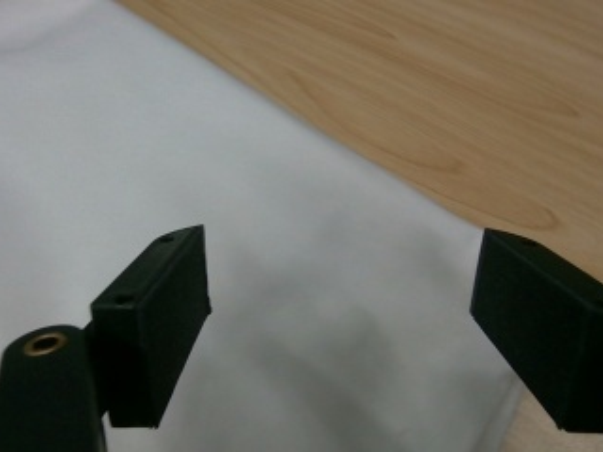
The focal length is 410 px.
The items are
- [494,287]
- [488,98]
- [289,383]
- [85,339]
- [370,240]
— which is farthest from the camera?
[488,98]

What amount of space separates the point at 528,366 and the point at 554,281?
0.72 inches

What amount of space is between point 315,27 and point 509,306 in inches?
7.78

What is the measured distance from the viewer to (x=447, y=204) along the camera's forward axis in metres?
0.163

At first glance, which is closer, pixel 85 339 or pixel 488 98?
pixel 85 339

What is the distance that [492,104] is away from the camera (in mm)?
192

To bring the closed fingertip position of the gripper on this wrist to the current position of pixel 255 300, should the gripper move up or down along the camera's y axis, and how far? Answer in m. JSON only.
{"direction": "down", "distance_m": 0.019}

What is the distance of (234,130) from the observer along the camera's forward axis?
172 mm

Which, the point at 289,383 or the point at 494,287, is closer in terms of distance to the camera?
the point at 494,287

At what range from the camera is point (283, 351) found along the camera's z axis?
0.423 feet

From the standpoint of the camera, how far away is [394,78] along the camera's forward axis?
0.205m

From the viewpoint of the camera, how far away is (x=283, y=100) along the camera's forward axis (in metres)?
0.199

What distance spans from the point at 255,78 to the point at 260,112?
41 millimetres

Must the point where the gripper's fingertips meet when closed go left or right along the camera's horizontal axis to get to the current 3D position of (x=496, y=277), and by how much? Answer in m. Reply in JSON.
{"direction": "right", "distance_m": 0.034}

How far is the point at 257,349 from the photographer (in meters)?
0.130

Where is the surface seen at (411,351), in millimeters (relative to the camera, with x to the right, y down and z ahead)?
(35, 40, 131)

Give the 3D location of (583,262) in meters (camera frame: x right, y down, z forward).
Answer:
(0.102, 0.013, 0.147)

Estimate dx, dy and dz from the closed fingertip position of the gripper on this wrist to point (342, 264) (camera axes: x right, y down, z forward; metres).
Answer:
(0.005, 0.007, 0.033)

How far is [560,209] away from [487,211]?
0.029 m

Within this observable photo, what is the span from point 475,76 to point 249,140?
0.120 m

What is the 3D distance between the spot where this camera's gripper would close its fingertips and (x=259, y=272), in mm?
42

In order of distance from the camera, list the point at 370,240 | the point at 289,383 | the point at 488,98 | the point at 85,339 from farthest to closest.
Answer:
1. the point at 488,98
2. the point at 370,240
3. the point at 289,383
4. the point at 85,339

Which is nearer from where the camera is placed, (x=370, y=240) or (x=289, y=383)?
(x=289, y=383)

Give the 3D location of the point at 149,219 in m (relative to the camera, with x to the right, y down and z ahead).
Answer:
(-0.055, -0.002, 0.147)

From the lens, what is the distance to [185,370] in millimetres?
128

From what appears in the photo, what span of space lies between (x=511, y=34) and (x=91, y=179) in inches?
8.73

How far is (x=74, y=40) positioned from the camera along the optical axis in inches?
8.23
